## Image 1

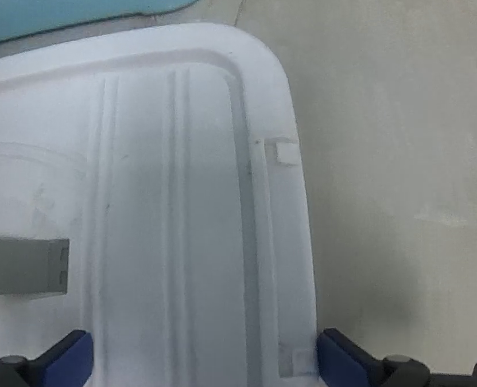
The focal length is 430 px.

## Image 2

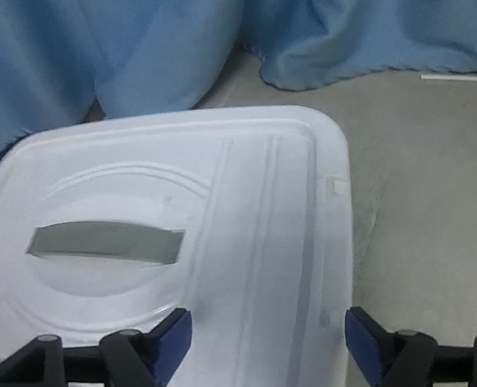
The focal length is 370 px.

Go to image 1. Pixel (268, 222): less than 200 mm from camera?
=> Yes
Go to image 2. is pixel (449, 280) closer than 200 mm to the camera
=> No
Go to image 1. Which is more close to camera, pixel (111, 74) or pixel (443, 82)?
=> Pixel (111, 74), by the look of it.
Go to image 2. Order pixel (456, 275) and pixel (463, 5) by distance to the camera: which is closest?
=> Pretty sure it's pixel (456, 275).
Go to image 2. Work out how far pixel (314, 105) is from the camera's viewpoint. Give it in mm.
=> Roughly 550 mm.
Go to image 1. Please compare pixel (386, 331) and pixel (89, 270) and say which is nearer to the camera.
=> Pixel (89, 270) sits closer.
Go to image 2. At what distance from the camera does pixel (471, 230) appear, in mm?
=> About 364 mm from the camera.
